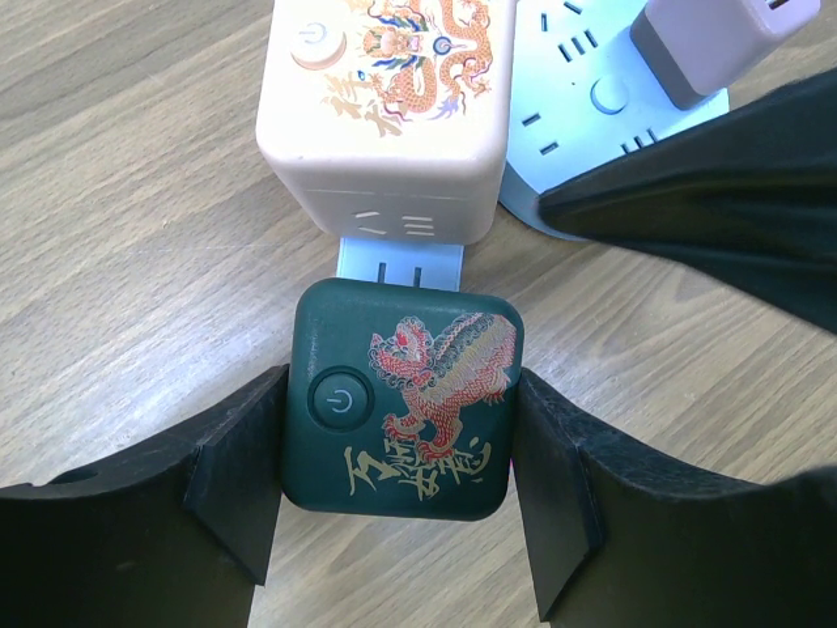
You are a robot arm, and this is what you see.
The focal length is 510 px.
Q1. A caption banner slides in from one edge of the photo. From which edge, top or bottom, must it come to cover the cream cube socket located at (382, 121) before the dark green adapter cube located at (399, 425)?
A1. Top.

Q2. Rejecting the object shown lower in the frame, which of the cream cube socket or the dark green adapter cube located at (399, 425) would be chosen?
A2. The cream cube socket.

